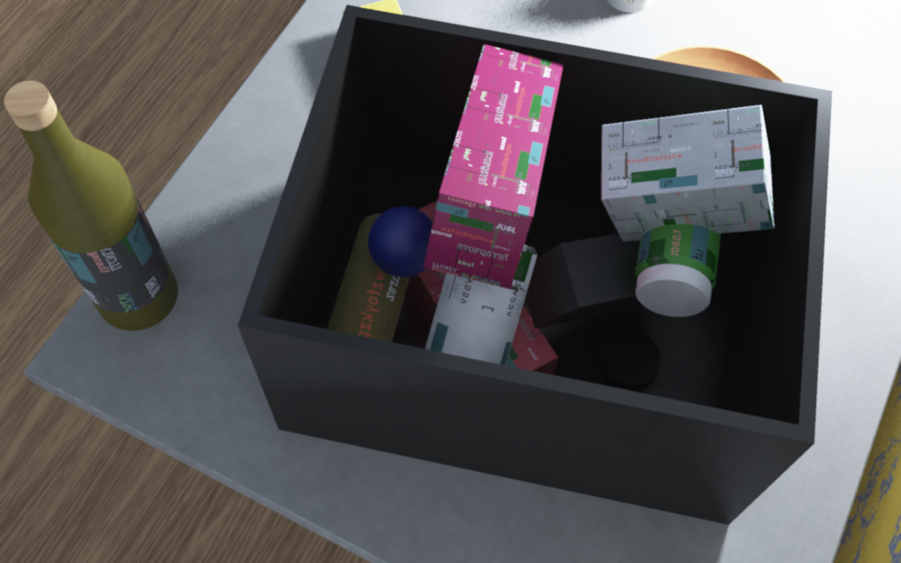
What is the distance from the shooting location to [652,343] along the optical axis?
3.064 ft

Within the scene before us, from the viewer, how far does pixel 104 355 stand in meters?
0.942

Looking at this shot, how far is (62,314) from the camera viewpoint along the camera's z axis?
1699 mm

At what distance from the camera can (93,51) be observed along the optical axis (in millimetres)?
1950

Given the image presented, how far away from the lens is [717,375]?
3.089ft

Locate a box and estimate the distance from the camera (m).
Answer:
[495,168], 0.735 m

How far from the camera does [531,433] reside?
78.5cm

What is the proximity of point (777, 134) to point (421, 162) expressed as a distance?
340 mm

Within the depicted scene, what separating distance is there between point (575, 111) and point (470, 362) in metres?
0.293

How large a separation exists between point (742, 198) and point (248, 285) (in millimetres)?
468

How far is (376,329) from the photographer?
81.5cm

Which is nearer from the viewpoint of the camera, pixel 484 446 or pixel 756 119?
pixel 756 119

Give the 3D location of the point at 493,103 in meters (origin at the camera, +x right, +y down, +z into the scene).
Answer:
(0.033, -0.136, 0.786)

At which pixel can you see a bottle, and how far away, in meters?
(92,216), 0.786 meters

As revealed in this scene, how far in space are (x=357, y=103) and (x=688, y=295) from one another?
0.342m

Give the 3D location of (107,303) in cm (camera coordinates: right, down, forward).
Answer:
(-30.1, 1.9, 90.4)

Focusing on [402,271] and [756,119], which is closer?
[756,119]

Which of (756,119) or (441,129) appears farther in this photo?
(441,129)

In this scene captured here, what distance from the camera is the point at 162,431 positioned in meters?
0.910
